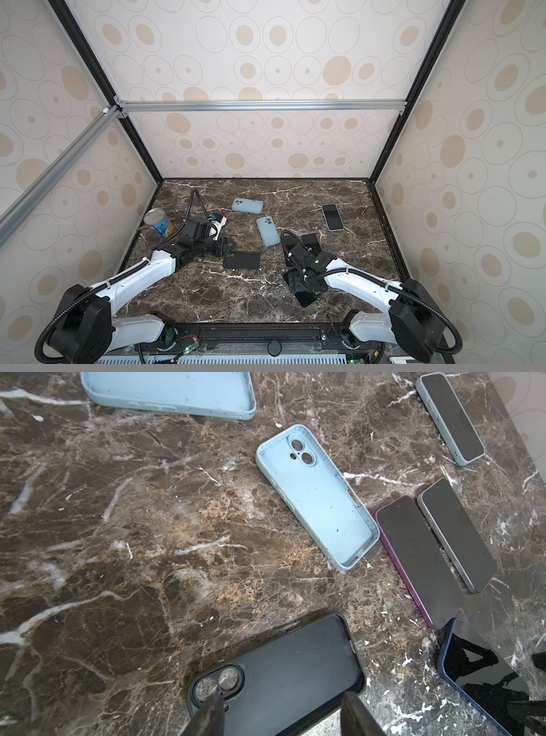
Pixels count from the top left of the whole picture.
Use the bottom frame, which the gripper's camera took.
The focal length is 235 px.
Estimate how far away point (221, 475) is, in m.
0.224
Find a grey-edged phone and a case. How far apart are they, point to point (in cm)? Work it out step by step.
Grey-edged phone: pixel (456, 535), depth ~ 31.3 cm
Case: pixel (290, 691), depth ~ 20.1 cm
Gap in the image plane ~ 26.7 cm
Depth gap = 31.3 - 20.1 = 11.2 cm
Distance = sqrt(gap in the image plane**2 + depth gap**2) = sqrt(26.7**2 + 11.2**2) = 29.0 cm
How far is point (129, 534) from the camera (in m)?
0.185
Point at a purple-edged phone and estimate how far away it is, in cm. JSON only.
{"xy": [417, 560], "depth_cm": 27.7}
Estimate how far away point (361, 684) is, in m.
0.223
